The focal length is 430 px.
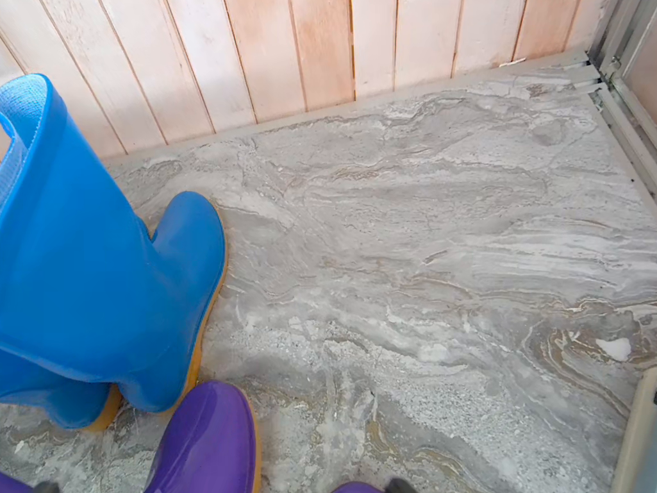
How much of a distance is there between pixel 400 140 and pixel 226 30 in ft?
0.790

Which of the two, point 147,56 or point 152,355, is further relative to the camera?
point 147,56

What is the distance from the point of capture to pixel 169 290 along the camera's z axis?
0.358m

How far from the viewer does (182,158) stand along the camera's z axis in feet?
1.884

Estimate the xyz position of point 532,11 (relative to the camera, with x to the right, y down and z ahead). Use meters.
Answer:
(0.215, -0.243, 0.557)

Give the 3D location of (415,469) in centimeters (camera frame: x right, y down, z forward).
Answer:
(6.3, 16.5, 36.2)

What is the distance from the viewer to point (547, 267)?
44.2 centimetres

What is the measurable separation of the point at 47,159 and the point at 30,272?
62 millimetres

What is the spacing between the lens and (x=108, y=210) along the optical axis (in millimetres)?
267

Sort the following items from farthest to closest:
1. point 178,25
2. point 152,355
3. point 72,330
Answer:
point 178,25, point 152,355, point 72,330

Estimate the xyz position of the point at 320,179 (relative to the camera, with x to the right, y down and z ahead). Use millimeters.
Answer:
(-15, -74, 525)

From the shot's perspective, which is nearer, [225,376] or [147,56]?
[225,376]

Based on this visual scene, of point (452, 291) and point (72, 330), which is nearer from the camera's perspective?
point (72, 330)

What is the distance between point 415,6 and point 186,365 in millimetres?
447

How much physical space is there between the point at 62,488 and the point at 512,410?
0.405m

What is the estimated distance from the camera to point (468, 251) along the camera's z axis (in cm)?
45.7

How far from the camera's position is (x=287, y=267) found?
0.468m

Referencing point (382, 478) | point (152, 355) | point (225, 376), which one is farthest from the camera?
point (225, 376)

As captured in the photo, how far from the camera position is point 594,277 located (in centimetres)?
43.3

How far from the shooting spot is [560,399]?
384 mm

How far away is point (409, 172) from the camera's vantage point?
515mm

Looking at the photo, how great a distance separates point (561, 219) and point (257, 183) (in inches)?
12.20

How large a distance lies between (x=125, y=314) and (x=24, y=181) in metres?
0.116
